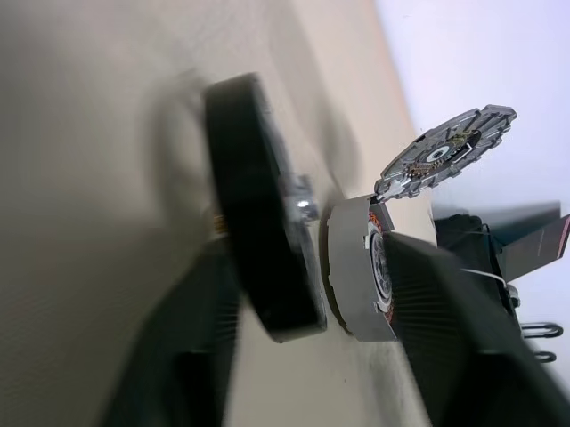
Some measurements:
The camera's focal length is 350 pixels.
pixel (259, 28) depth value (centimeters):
19
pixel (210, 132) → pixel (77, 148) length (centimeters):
3
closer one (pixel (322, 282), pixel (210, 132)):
pixel (210, 132)
